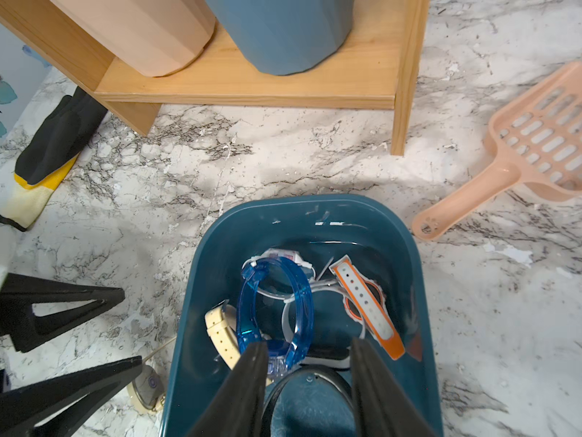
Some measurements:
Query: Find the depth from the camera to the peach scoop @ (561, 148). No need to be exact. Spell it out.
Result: eight inches
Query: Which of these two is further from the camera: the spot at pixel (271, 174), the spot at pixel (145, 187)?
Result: the spot at pixel (145, 187)
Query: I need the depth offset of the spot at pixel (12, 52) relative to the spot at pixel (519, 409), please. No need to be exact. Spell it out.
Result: fifteen inches
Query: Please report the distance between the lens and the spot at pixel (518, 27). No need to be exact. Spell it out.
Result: ten inches
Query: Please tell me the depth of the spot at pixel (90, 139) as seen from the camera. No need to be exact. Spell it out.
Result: sixteen inches
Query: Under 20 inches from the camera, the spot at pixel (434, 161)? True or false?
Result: true
